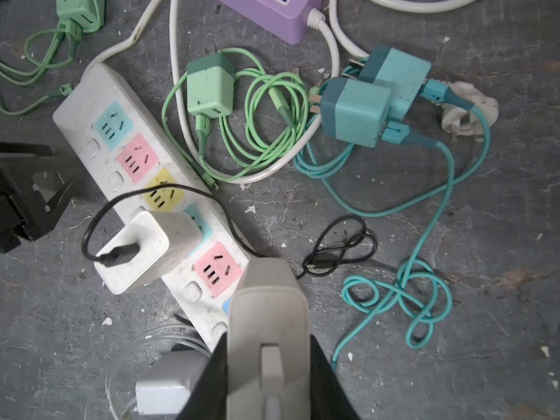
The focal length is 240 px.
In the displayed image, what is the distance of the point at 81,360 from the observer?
0.834 feet

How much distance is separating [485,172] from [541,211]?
0.166ft

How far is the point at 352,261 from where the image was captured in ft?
0.71

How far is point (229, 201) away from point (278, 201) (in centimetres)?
5.0

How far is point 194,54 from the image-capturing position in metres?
0.25

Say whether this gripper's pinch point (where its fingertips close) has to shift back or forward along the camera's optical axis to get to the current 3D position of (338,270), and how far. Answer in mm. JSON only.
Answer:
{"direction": "forward", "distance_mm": 127}

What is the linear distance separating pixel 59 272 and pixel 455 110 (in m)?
0.42

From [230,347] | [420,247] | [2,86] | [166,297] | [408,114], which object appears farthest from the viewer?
[2,86]

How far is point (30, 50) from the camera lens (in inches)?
10.99

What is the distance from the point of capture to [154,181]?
217mm

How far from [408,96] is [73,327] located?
39.3 centimetres

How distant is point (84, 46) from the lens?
26.8 cm

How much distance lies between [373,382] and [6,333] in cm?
41.6

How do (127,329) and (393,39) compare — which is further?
(127,329)

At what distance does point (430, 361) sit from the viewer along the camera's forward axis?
0.683 ft

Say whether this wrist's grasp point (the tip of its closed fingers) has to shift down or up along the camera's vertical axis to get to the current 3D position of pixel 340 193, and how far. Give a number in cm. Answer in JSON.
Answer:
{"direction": "up", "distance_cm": 6.5}

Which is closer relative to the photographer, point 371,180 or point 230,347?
point 230,347

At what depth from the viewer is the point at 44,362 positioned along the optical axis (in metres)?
0.26

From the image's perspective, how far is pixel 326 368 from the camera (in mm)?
78

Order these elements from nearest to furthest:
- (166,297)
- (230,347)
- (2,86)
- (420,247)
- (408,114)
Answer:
(230,347), (420,247), (408,114), (166,297), (2,86)

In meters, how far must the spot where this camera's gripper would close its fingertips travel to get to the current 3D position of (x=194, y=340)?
0.18

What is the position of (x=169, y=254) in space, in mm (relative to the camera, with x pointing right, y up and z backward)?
(-78, -30, -164)

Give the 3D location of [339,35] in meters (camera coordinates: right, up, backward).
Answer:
(0.053, 0.149, -0.216)

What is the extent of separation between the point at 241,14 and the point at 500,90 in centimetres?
24.9

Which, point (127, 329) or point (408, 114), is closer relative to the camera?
point (408, 114)

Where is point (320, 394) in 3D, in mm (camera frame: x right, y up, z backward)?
(12, -52, -71)

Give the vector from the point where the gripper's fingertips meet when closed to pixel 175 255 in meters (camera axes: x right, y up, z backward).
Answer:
(-0.075, 0.018, -0.082)
